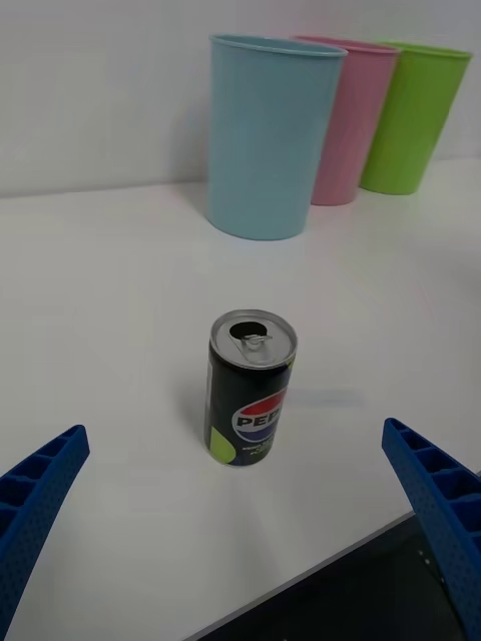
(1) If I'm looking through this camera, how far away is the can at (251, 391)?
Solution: Depth: 22.8 cm.
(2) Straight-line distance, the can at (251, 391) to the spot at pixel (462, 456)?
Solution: I get 19.1 cm.
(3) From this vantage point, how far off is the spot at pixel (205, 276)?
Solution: 47.1 cm or so.
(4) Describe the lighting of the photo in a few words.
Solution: Soft, fairly even indoor light
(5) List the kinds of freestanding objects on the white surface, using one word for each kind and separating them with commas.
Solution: can, bins
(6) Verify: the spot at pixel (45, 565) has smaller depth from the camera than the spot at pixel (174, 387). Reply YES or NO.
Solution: YES
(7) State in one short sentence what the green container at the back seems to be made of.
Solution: It seems to be made of plastic.
